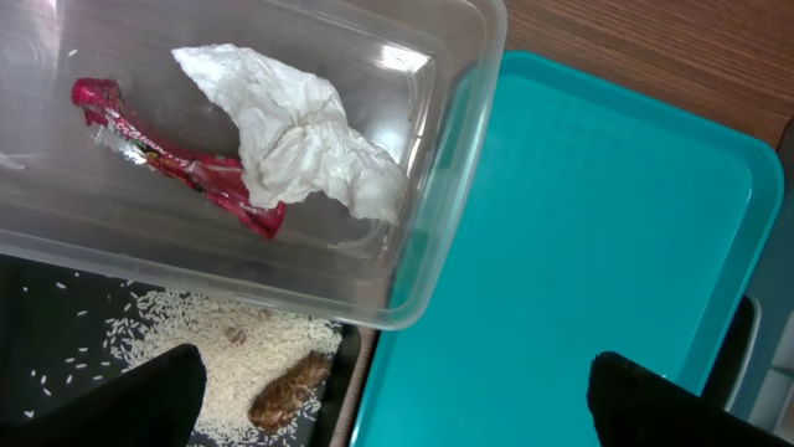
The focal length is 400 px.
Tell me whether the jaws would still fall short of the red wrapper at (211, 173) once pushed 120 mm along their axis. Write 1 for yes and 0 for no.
1
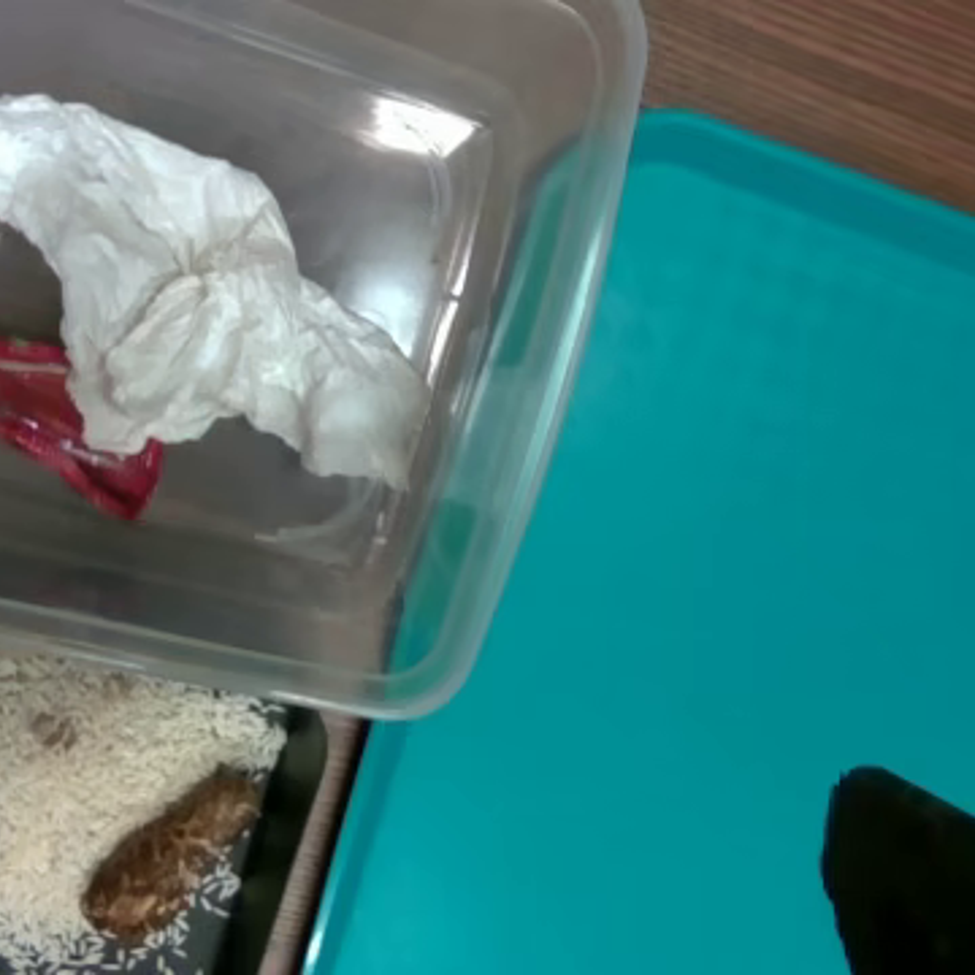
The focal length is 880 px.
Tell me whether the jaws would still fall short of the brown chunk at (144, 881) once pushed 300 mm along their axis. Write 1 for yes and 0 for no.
0
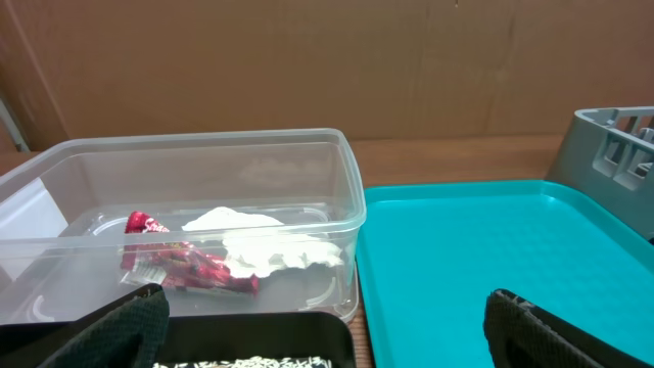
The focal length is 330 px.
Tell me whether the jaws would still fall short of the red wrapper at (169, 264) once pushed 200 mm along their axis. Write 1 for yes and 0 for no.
0
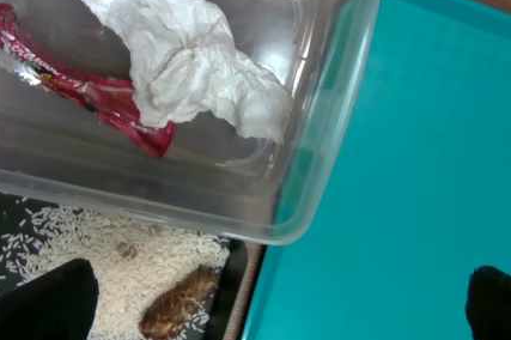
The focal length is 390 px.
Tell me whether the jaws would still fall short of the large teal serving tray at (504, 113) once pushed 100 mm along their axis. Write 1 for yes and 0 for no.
1
